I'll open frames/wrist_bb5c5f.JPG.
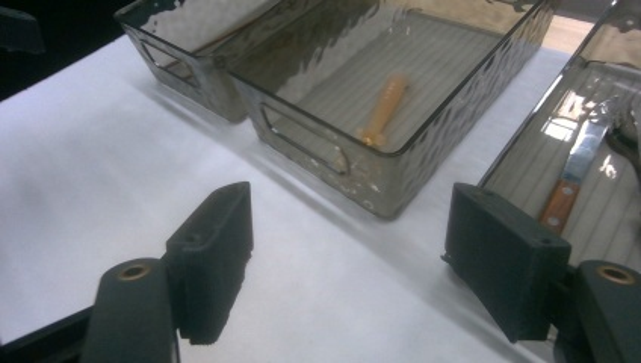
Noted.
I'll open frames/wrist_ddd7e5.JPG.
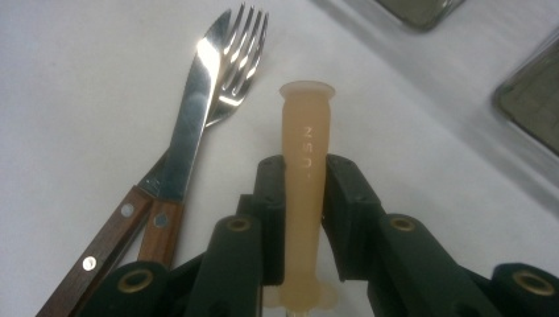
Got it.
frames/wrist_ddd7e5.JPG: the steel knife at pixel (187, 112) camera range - 142 millimeters
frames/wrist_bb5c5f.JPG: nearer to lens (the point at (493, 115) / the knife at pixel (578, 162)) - The knife at pixel (578, 162)
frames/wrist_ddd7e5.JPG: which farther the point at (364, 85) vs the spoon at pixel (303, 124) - The point at (364, 85)
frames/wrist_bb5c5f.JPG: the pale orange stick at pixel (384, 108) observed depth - 283 millimeters
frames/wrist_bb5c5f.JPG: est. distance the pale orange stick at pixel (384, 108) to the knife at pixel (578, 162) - 148 millimeters
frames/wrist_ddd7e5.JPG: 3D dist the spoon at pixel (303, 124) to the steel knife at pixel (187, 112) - 79 millimeters
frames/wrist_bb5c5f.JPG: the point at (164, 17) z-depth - 362 millimeters
